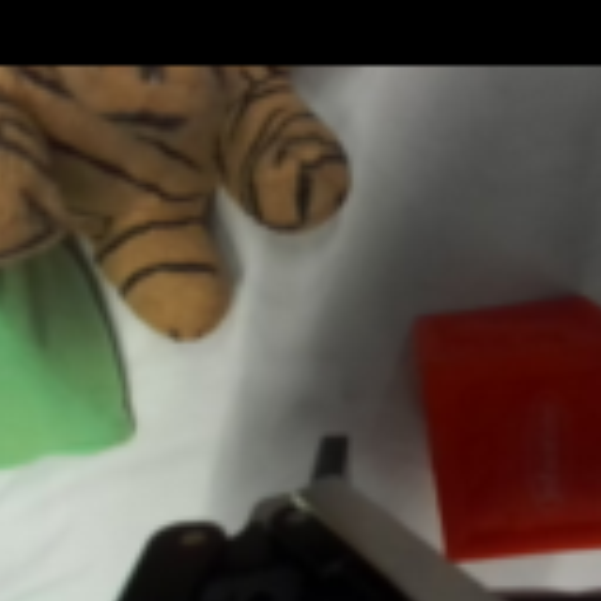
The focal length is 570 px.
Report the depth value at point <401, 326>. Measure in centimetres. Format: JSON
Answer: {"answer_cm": 18.2}
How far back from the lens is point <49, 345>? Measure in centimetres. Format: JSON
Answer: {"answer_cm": 16.8}
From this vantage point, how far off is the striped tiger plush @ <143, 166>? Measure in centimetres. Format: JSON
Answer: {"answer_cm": 15.7}
